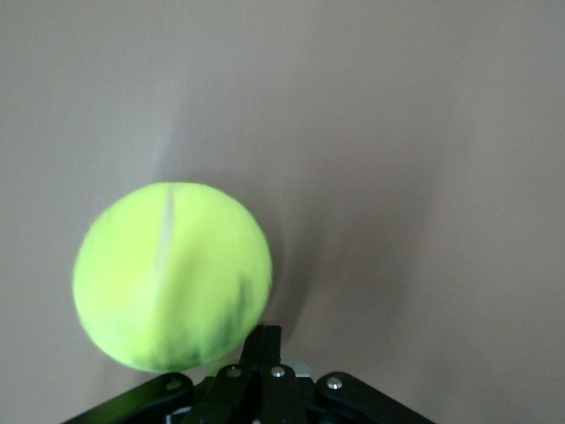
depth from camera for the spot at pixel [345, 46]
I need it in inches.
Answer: Maybe 6.1 in.
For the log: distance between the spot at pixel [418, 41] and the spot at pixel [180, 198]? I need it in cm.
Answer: Looks like 13.1 cm.
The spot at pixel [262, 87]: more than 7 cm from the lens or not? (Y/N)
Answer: Y
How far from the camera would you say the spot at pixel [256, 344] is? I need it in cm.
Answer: Looks like 14.1 cm.
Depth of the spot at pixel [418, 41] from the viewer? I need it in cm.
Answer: Roughly 15.9 cm.
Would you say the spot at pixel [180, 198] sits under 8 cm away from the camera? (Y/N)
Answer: N
